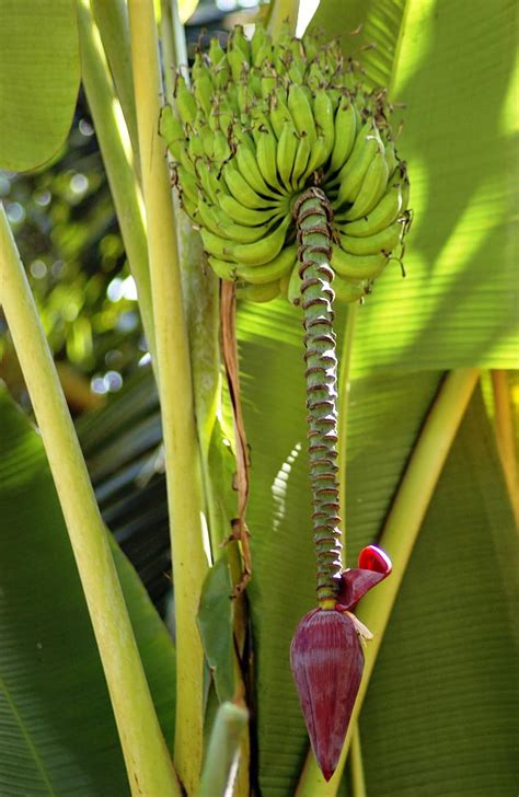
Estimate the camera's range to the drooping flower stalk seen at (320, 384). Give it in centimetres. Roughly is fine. 191 cm
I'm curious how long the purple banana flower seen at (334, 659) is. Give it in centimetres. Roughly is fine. 28 cm
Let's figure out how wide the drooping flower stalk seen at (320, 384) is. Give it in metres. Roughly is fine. 0.04 m
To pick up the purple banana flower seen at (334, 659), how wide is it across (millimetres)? 89 mm
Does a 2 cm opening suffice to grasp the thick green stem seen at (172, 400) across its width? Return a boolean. false
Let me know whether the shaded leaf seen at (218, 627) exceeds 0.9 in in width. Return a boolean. true
